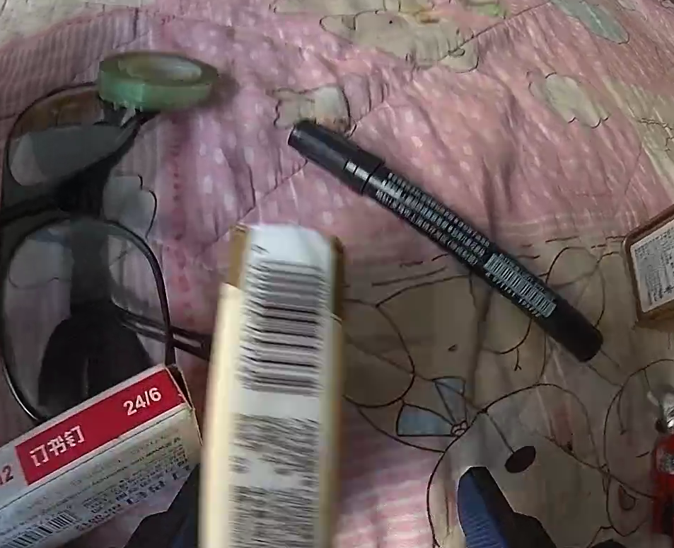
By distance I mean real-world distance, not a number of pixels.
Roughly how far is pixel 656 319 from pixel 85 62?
0.940ft

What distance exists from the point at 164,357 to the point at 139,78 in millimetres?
104

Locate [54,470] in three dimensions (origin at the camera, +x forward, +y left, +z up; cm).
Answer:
(7.4, 6.4, -4.0)

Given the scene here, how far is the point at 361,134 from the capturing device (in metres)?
0.170

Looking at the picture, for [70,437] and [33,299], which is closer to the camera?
[70,437]

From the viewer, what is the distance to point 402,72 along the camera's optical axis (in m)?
0.192

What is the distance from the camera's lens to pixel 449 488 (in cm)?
11.9

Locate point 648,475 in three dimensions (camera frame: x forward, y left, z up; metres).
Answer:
(0.133, -0.133, -0.077)

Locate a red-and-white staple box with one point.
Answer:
[66,468]

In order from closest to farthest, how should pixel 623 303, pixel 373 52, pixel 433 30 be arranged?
pixel 623 303 < pixel 373 52 < pixel 433 30

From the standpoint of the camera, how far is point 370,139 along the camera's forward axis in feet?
0.556

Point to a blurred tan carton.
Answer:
(271,418)

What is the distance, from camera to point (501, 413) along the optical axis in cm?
13.3

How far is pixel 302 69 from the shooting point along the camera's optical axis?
0.181 meters

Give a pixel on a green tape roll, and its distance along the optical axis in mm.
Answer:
(158,78), 145 mm

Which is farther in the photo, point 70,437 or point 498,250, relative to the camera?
point 498,250

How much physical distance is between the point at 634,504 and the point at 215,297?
179 millimetres

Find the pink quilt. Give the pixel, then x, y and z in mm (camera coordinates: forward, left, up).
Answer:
[413, 22], at (215, -42, 146)

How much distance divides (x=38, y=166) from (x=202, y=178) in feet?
0.196

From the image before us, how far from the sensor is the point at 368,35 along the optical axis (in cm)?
20.1

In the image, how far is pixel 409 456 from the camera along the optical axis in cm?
12.2

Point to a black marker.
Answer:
(441, 220)
